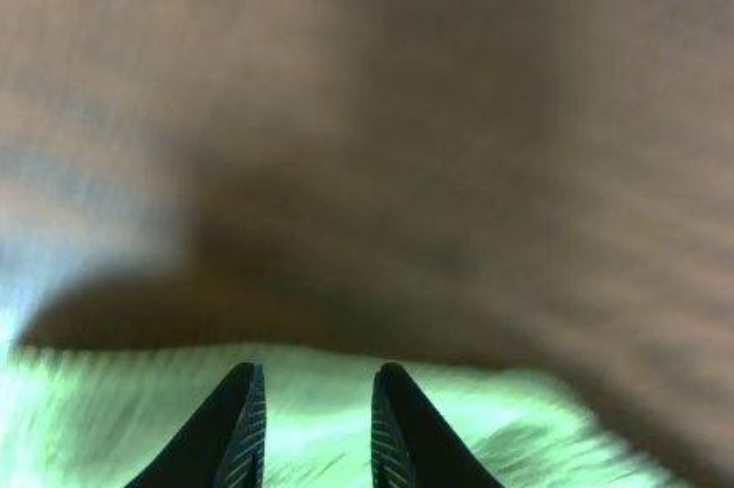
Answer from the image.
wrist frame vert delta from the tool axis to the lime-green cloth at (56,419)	down: 1.9 centimetres
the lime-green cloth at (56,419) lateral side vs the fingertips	left
